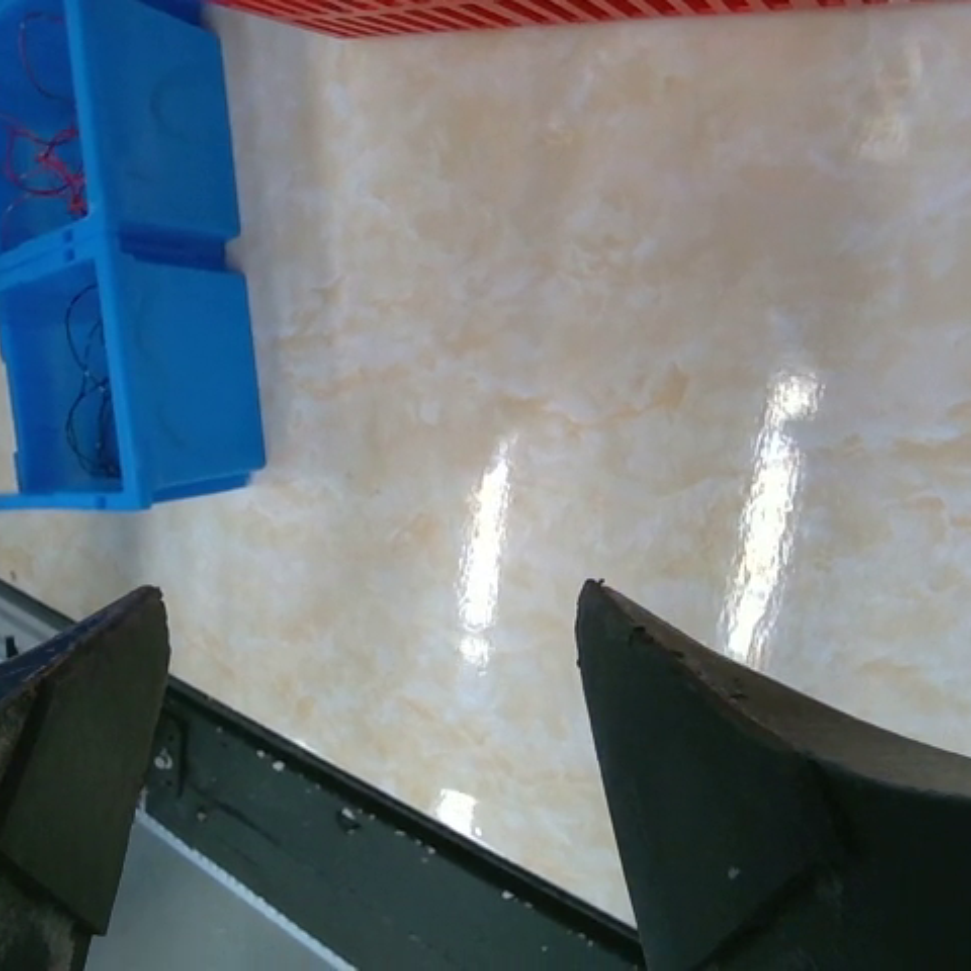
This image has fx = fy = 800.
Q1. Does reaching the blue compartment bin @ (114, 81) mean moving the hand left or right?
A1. Left

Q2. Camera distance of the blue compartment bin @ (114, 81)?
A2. About 43.3cm

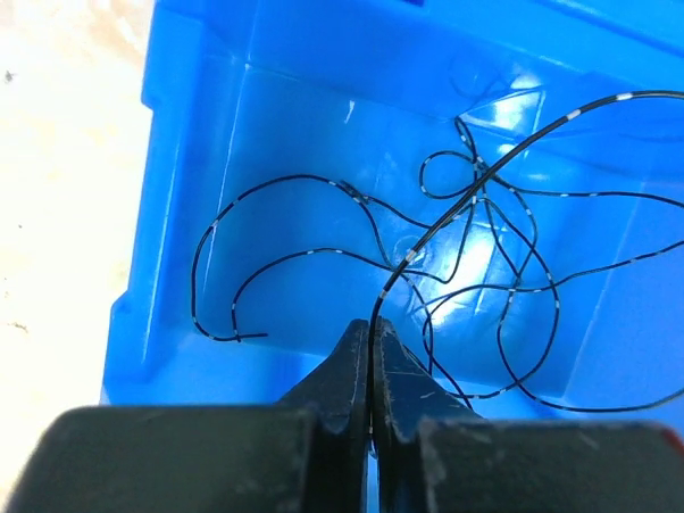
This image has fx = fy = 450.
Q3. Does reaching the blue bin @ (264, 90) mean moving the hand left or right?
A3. Left

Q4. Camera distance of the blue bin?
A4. About 19.1cm

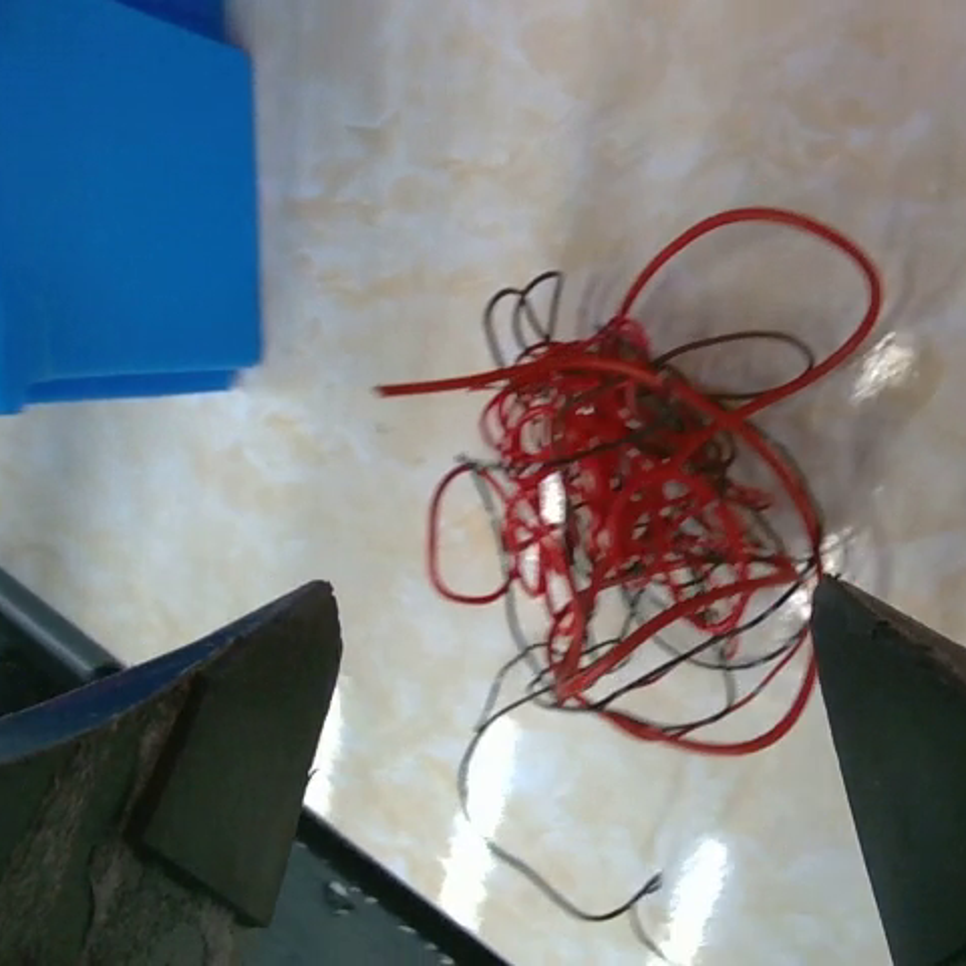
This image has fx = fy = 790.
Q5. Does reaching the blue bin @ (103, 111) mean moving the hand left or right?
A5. Left

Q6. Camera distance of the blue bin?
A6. About 27.0cm

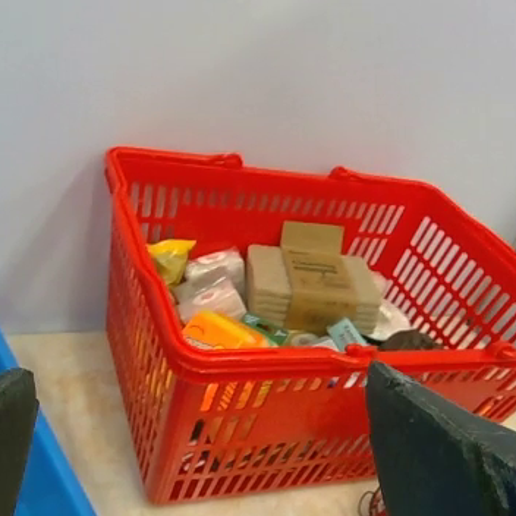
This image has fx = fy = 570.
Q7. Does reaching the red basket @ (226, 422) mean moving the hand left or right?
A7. Right

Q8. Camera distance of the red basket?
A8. About 46.6cm

